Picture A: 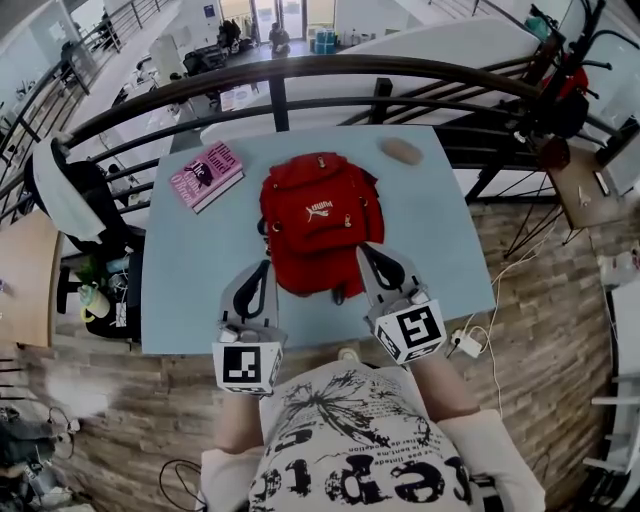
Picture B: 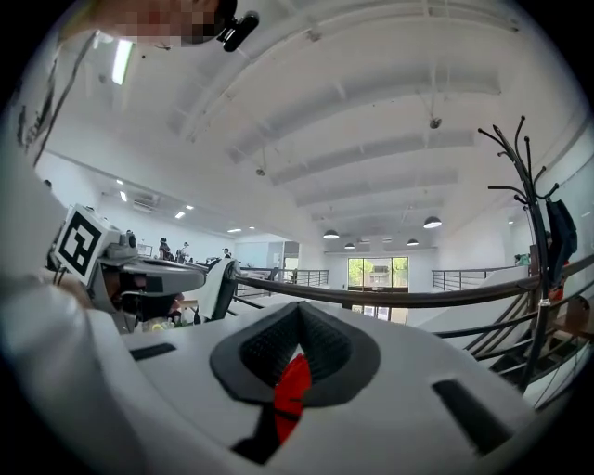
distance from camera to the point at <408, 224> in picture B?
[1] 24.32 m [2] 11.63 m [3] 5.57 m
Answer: 3
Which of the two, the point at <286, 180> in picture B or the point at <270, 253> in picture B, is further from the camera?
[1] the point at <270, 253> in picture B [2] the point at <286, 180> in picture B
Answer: 1
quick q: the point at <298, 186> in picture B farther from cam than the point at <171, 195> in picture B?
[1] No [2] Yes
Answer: 2
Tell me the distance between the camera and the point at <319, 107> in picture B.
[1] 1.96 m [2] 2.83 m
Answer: 1
